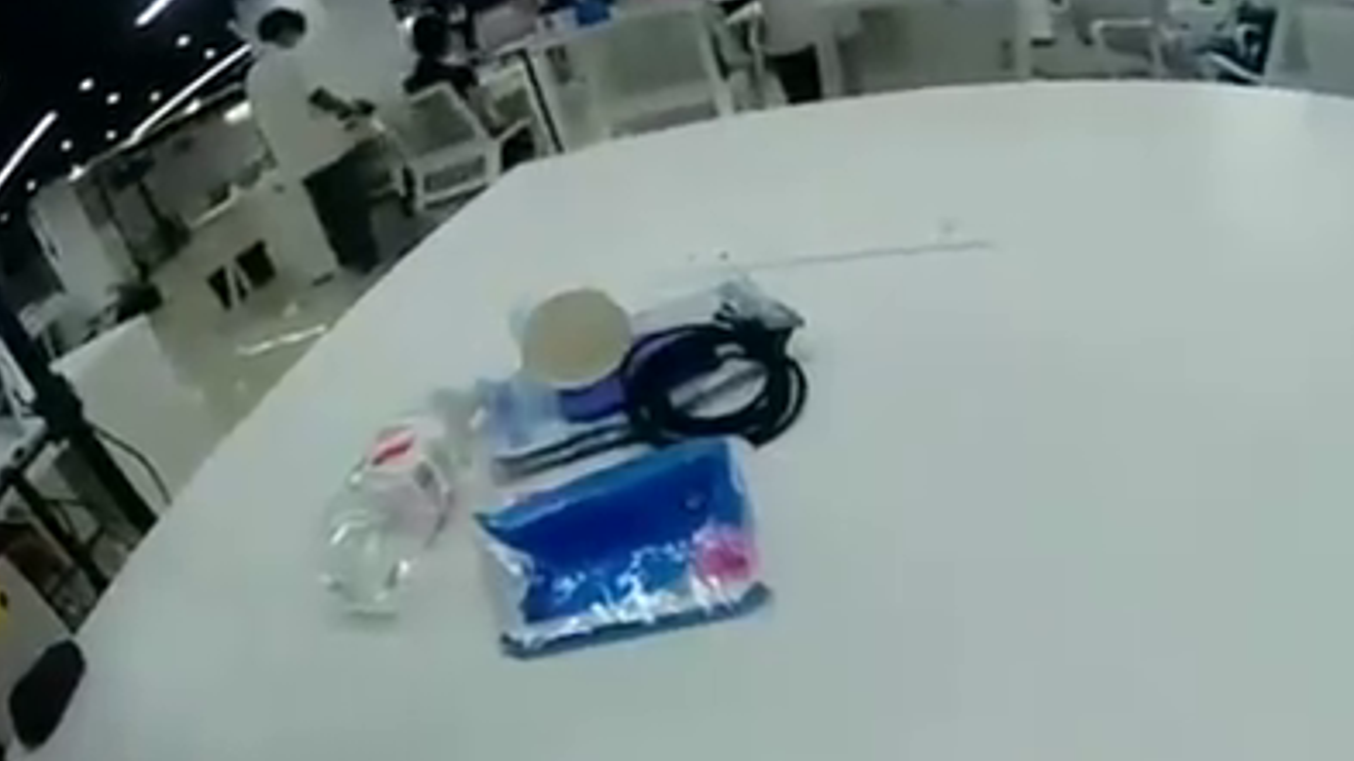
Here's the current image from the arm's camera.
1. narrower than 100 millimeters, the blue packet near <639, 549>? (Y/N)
Y.
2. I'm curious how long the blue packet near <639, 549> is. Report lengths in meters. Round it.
0.12 meters.
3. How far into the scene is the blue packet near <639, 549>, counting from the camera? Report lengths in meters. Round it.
0.34 meters.
